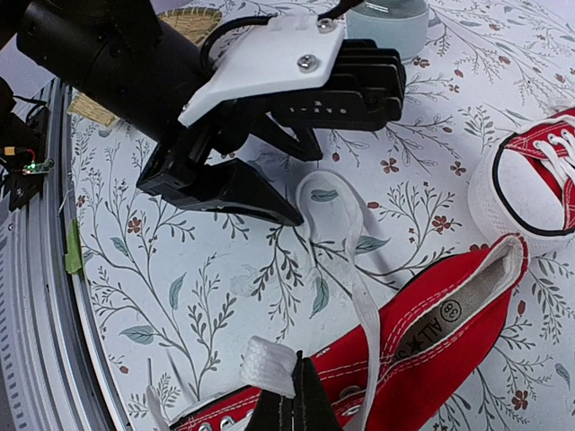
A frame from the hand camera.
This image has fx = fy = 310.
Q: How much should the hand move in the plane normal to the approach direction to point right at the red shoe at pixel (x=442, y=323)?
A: 0.085 m right, 0.033 m down
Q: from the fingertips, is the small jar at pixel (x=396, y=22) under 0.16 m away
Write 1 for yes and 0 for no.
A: 0
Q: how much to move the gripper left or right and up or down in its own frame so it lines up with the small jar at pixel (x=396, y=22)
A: 0.091 m right, 0.142 m up
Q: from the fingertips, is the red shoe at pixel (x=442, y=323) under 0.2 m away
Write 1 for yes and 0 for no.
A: 1
